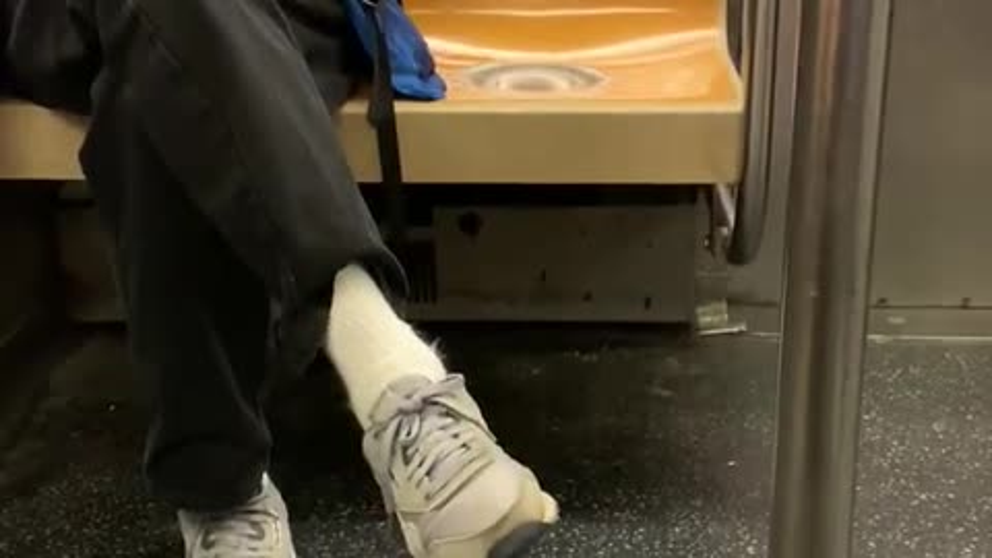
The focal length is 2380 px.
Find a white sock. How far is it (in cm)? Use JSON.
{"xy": [373, 342], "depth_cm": 253.4}
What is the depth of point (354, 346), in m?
2.532
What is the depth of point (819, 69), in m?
2.021
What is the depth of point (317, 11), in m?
2.989
